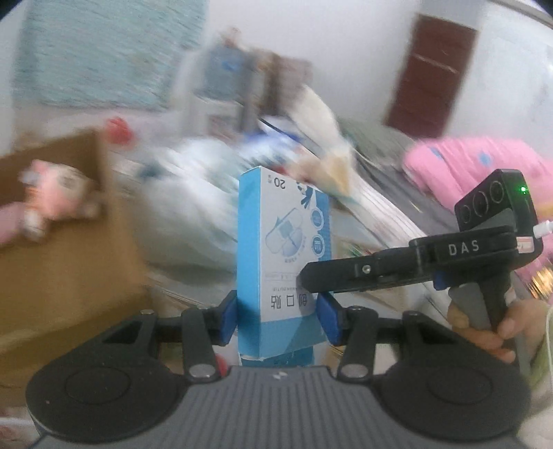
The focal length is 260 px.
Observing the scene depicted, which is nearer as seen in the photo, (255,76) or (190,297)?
(190,297)

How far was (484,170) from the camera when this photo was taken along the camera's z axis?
0.61 meters

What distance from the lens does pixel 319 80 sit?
1974mm

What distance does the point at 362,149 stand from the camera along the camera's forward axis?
2.392ft

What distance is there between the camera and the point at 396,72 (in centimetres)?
233.4

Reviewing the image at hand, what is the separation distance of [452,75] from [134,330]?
10.099 ft

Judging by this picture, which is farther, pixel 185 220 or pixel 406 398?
pixel 185 220

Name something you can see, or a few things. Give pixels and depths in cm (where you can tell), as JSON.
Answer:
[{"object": "cardboard box", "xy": [66, 242], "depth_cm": 28.1}, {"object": "pink plush toy", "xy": [52, 200]}]

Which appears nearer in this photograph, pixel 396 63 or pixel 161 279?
pixel 161 279

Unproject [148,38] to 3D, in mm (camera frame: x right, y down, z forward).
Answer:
(-874, -1315, 1176)

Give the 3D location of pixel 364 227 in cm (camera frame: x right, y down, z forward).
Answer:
(16.6, -1.6, 48.3)

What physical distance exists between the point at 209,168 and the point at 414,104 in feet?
9.63

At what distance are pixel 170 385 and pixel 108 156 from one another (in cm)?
32.9

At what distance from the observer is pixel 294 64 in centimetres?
164.0

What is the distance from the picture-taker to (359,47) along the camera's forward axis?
191.2 centimetres

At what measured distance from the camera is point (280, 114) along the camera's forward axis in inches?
75.09

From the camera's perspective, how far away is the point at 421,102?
2.26 meters

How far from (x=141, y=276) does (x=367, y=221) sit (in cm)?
42.9
